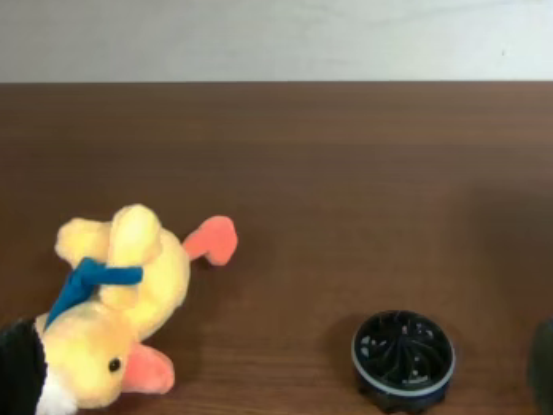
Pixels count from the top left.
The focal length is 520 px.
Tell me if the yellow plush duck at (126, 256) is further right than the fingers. No
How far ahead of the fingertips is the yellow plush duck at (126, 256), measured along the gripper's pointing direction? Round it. 16cm ahead.
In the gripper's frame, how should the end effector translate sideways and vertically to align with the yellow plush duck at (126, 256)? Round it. Move 9cm to the left and 9cm down.
